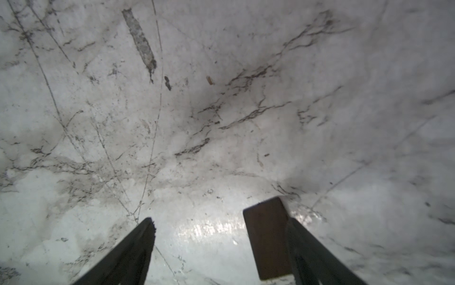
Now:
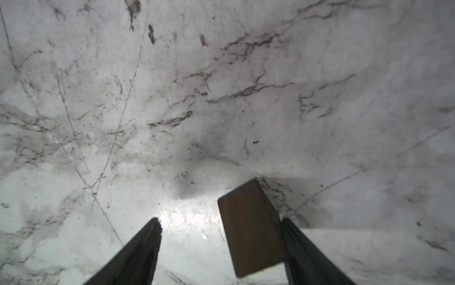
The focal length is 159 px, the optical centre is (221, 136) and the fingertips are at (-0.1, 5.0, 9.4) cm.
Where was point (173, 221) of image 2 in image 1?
[206, 233]
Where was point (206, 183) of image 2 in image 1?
[230, 196]
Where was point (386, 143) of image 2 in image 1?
[381, 137]
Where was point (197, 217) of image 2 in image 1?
[226, 227]
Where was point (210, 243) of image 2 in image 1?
[241, 247]
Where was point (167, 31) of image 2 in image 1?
[180, 78]
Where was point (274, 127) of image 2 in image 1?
[280, 140]
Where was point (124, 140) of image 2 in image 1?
[156, 171]
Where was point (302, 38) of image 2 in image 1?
[291, 65]
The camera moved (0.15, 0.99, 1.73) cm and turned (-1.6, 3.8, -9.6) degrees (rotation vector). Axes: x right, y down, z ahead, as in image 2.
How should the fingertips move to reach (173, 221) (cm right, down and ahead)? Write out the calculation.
In image 1: (206, 233)
Lens distortion: small
Corrected for the turn = (206, 233) rotated by (1.6, -3.8, 9.6) degrees = (180, 223)
Shift in x = 180 - 173 = 7 px, too small to triangulate
Estimated depth: about 11.3 cm
Right of the camera: about -3.4 cm
Down from the camera: about 5.6 cm
Offset = (right, down, depth) - fingertips = (-3.4, 5.6, 11.3) - (-0.1, 5.0, 9.4) = (-3.3, 0.6, 1.9) cm
Is that point where the fingertips would close? maybe
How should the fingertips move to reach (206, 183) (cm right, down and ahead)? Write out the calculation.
In image 1: (230, 196)
Lens distortion: small
Corrected for the turn = (230, 196) rotated by (1.6, -3.8, 9.6) degrees = (210, 191)
Shift in y = 191 - 183 = 8 px, too small to triangulate
Estimated depth: about 10.3 cm
Right of the camera: about -0.9 cm
Down from the camera: about 2.8 cm
Offset = (right, down, depth) - fingertips = (-0.9, 2.8, 10.3) - (-0.1, 5.0, 9.4) = (-0.8, -2.2, 0.9) cm
Is that point where the fingertips would close? no
